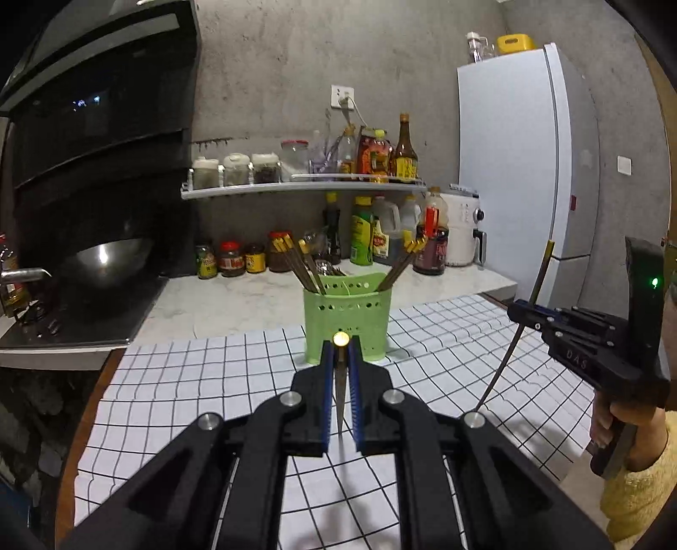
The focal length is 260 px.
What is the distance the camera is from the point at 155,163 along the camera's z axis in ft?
1.968

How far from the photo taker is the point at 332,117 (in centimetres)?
78.0

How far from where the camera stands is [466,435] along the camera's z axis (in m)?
0.061

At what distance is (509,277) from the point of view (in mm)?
851

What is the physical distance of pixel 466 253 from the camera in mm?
911

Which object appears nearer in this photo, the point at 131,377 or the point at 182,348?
the point at 131,377

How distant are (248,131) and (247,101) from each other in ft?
0.365

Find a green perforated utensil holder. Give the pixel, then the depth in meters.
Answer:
[346, 322], 0.400 meters

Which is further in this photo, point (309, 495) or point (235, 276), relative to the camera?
point (235, 276)

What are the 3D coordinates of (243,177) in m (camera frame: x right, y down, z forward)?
(-0.280, -0.316, 0.687)

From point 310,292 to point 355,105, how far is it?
0.785 meters

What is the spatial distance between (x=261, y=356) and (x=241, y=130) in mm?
709

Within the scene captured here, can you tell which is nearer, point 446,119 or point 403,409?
point 403,409

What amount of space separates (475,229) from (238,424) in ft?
3.318

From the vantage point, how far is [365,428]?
0.072 metres

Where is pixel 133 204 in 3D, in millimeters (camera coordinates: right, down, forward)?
(-673, -264, 633)

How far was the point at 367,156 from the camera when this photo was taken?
807mm

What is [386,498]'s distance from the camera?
0.202 meters
